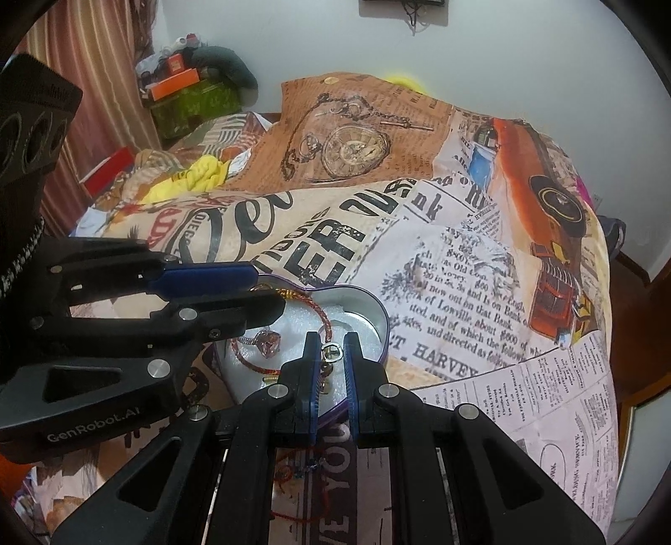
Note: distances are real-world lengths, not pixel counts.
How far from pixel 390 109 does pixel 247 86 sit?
1352 mm

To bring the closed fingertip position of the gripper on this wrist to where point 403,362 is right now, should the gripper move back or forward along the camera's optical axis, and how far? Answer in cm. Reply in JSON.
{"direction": "forward", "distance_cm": 2.6}

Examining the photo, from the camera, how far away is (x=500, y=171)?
39.2 cm

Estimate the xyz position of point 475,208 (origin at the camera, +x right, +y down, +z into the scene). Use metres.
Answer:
(0.184, -0.085, 0.275)

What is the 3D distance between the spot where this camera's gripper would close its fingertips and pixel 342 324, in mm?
22

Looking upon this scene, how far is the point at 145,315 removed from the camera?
0.191m

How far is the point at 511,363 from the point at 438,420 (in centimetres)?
12.4

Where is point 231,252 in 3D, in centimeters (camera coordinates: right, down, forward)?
(-9.4, -2.5, 24.3)

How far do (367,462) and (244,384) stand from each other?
0.080 metres

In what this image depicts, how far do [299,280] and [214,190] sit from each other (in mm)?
388

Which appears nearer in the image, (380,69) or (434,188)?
(434,188)

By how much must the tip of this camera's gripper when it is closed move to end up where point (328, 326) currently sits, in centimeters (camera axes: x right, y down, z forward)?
(0.0, -0.8, 1.7)

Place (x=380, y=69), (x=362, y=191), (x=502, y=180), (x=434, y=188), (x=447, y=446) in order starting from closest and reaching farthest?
(x=447, y=446)
(x=362, y=191)
(x=434, y=188)
(x=502, y=180)
(x=380, y=69)

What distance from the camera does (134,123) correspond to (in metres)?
1.115

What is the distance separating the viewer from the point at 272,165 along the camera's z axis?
492 millimetres

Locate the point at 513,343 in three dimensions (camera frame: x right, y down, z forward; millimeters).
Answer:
(138, 49, 151)

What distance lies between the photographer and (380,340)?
136 millimetres

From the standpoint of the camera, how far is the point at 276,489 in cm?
10.3

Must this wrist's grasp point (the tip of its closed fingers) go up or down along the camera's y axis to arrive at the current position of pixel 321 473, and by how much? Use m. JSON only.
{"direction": "down", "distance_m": 0.070}

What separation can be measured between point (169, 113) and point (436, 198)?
5.328ft

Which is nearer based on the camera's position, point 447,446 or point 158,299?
point 447,446

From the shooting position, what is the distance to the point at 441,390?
13.9 cm

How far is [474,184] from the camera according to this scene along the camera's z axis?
29.9 cm

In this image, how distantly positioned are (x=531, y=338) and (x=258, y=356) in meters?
0.199

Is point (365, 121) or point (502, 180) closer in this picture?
point (502, 180)

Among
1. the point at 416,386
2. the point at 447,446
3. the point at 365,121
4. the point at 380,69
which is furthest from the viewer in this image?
the point at 380,69

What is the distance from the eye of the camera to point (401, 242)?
21.1 cm
